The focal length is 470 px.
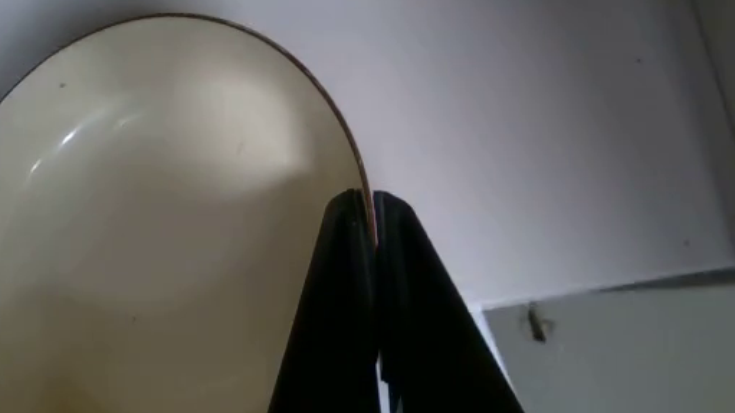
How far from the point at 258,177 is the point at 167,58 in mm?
49

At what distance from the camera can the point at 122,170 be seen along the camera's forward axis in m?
0.163

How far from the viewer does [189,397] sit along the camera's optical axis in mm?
154

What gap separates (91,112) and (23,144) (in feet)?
0.083

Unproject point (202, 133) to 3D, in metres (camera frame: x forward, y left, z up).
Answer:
(0.161, 0.057, 0.025)

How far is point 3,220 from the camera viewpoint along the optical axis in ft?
0.509

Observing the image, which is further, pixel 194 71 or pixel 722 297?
pixel 722 297

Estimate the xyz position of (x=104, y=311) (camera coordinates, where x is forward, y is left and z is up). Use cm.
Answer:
(15.8, 9.3, -3.7)

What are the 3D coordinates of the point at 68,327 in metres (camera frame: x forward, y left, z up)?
(0.156, 0.104, -0.042)

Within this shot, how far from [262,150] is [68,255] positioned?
0.080 m

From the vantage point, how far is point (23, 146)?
157 millimetres

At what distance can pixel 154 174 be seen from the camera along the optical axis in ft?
0.531

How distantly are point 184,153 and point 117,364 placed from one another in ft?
0.252

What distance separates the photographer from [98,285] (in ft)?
0.521

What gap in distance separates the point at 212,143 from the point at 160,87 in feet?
0.084

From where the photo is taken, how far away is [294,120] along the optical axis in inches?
6.00

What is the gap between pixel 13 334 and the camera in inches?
5.85

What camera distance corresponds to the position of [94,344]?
15.6 cm
